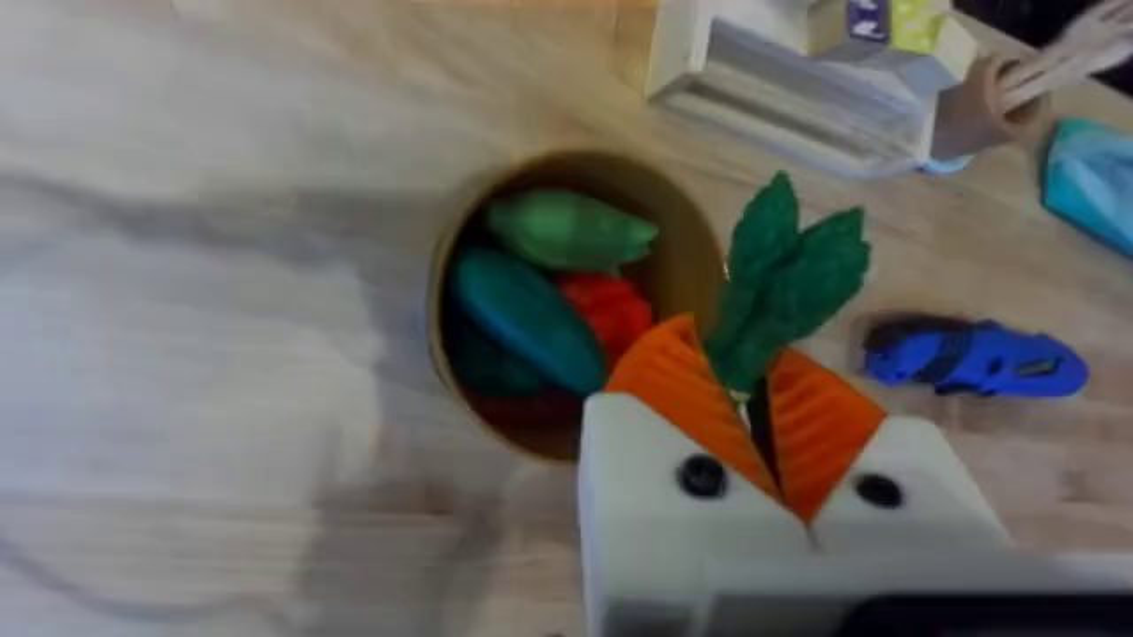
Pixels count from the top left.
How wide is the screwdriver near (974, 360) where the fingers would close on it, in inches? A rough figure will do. 2 inches or so.
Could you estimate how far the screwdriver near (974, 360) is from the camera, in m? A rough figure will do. It's roughly 0.45 metres from the lens.
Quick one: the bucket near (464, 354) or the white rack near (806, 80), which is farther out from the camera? It's the white rack.
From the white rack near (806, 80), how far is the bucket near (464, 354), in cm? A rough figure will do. My estimate is 27 centimetres.
